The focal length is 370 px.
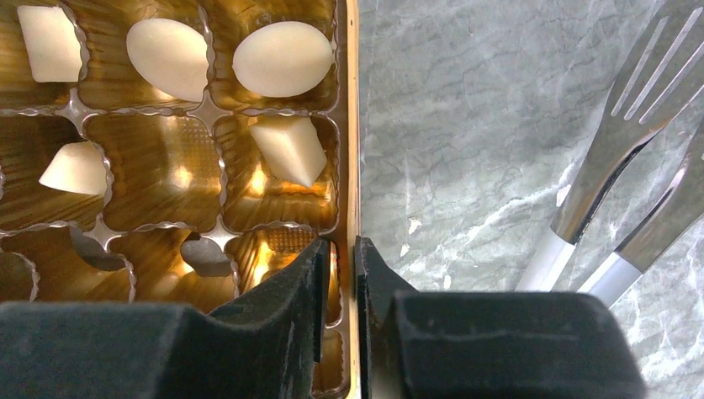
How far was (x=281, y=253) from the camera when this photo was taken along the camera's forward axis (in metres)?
0.170

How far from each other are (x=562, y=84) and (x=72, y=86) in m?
0.213

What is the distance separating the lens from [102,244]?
15.4cm

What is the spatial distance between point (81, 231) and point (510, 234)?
8.03 inches

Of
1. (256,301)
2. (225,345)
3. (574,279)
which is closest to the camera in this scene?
(225,345)

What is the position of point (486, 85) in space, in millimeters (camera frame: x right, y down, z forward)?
(62, -53, 168)

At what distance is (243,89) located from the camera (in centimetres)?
15.6

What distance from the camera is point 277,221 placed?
157mm

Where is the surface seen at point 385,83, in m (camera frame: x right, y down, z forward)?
(0.016, -0.054, 0.168)

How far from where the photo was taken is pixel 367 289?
89 mm

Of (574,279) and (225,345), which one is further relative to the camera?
(574,279)

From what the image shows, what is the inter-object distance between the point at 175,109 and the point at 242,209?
0.051 meters

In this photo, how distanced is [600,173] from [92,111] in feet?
0.700

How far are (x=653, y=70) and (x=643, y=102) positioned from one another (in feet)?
0.047

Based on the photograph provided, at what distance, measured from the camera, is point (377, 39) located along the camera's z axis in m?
0.162

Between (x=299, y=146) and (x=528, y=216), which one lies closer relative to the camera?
(x=299, y=146)

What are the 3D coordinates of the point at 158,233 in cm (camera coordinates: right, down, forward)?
(-8.9, 1.6, 16.9)

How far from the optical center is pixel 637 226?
18.3cm

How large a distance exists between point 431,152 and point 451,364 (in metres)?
0.156

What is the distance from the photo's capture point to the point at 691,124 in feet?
0.564

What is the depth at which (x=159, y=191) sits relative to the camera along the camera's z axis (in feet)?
0.560

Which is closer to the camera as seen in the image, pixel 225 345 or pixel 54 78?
pixel 225 345

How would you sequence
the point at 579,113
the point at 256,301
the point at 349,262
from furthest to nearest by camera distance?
1. the point at 579,113
2. the point at 349,262
3. the point at 256,301
